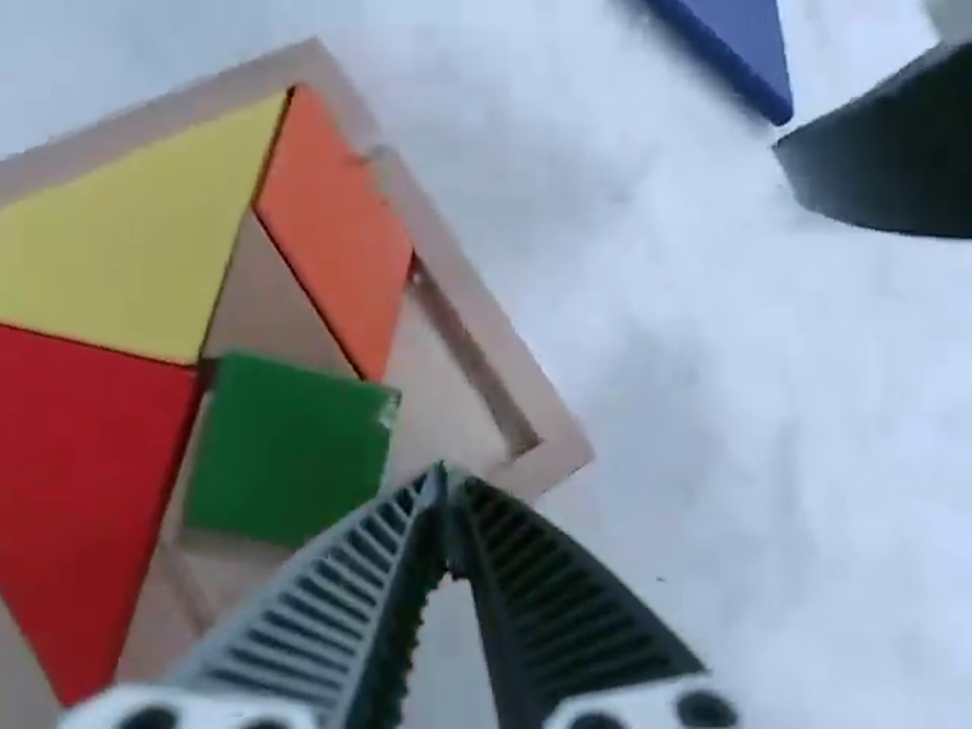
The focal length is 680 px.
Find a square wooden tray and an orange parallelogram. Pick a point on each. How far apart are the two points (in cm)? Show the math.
Square wooden tray: pixel (500, 388), depth ≈ 15.1 cm
Orange parallelogram: pixel (334, 228), depth ≈ 14.8 cm
Offset across the image ≈ 5.0 cm
Depth offset = 15.1 - 14.8 = 0.3 cm
Straight-line distance = √(offset across the image² + depth offset²) = √(5.0² + 0.3²) = 5.0 cm
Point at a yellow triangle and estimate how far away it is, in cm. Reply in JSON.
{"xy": [135, 245], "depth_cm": 14.1}
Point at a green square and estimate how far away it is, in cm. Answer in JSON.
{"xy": [283, 448], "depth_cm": 13.6}
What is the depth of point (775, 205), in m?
0.183
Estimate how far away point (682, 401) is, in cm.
16.6
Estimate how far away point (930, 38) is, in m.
0.206
